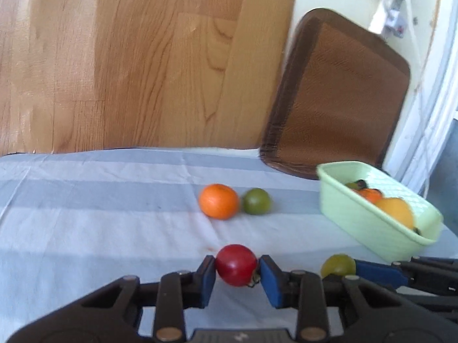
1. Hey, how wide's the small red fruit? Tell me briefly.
Somewhere near 25 mm.
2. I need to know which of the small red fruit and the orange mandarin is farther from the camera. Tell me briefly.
The orange mandarin is further away.
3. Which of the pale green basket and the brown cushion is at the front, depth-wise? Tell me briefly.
the pale green basket
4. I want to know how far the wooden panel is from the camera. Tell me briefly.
275 mm or so.
